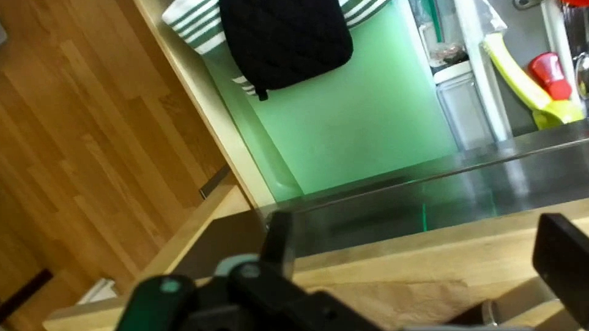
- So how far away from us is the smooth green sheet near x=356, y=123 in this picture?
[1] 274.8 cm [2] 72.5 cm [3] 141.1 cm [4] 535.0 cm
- 2
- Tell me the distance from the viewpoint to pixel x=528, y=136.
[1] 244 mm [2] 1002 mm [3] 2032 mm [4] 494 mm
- 4
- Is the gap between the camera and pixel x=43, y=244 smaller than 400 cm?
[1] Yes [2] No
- 1
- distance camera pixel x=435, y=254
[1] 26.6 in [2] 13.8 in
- 2
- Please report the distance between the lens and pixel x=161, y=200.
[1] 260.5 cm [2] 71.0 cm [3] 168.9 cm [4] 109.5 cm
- 3
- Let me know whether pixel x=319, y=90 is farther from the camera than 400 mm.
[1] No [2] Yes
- 2
